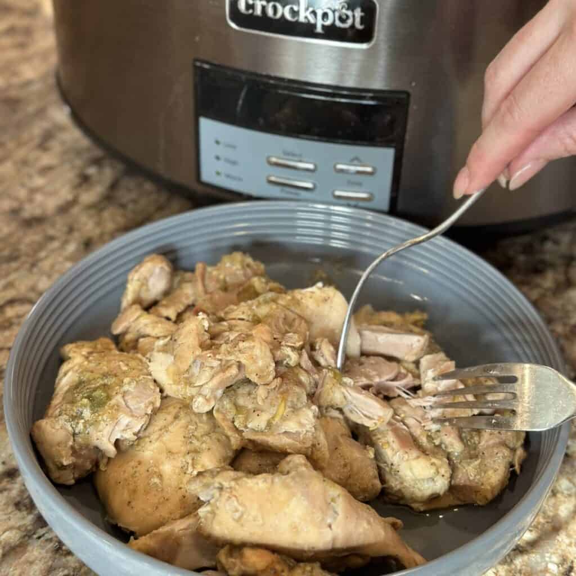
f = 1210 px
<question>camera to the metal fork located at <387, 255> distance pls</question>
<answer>Depth: 632 millimeters.</answer>
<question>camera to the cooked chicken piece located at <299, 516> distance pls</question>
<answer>Depth: 524 millimeters.</answer>
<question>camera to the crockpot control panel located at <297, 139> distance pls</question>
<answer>Depth: 673 millimeters.</answer>
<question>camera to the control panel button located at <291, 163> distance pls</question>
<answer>Depth: 686 millimeters.</answer>
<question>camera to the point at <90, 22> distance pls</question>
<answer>Depth: 694 millimeters.</answer>
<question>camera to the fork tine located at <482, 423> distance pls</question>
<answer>Depth: 584 millimeters.</answer>
